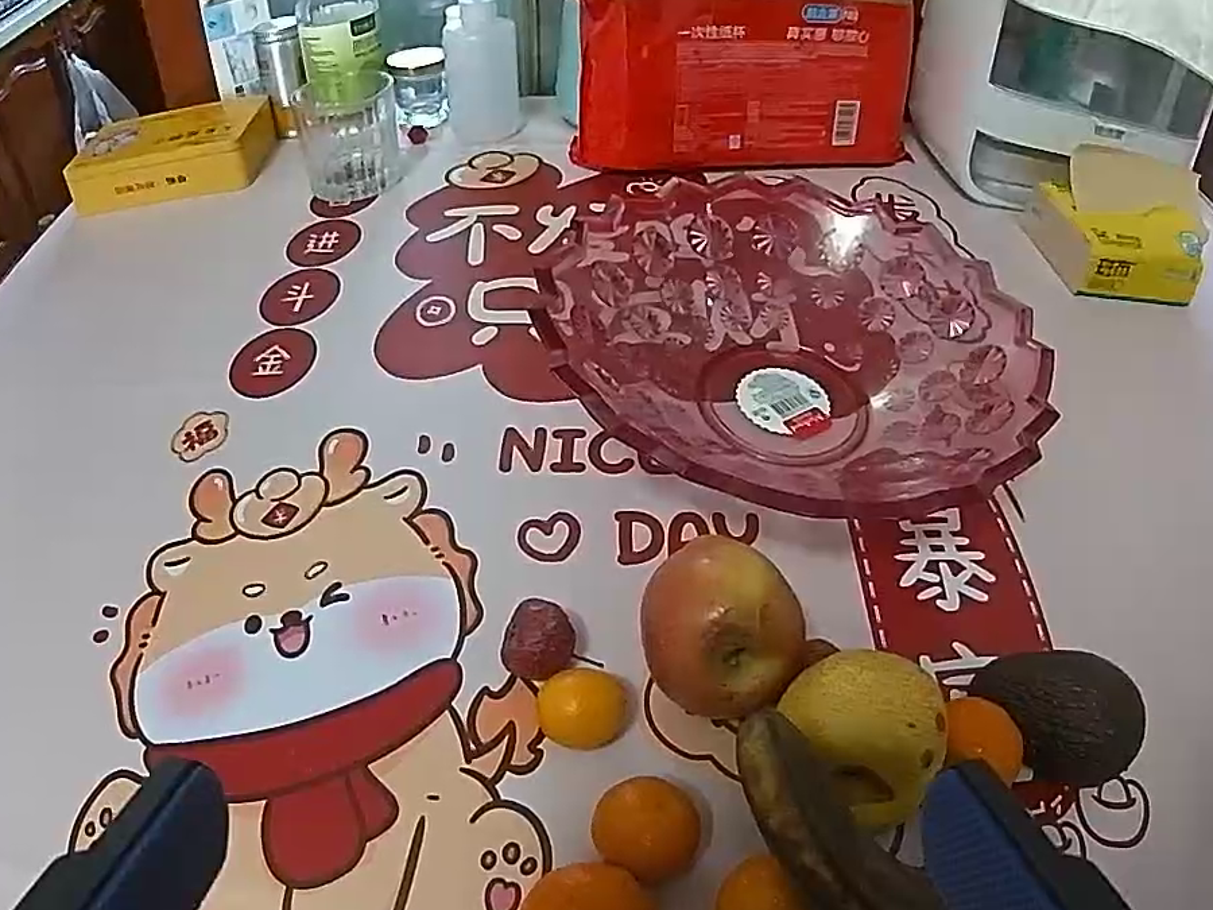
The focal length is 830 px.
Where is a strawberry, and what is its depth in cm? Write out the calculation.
Location: (541, 639)
Edge pixels: (502, 661), (572, 618)
Apparent span = √((572 - 502)² + (661 - 618)²) = 82 px
True span ≈ 3.4 cm
Depth = focal length · true span / apparent span = 830 · 3.4 / 82 = 34.4 cm
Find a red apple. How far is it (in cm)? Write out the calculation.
Location: (723, 626)
Edge pixels: (662, 688), (779, 571)
Apparent span = √((779 - 662)² + (688 - 571)²) = 165 px
True span ≈ 6.3 cm
Depth = focal length · true span / apparent span = 830 · 6.3 / 165 = 31.7 cm
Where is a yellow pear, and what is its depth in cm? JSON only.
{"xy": [868, 734], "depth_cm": 26.2}
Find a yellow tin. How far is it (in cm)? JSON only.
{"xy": [174, 154], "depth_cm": 59.7}
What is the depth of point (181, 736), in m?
0.331
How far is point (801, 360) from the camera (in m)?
0.473
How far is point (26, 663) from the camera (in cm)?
35.1
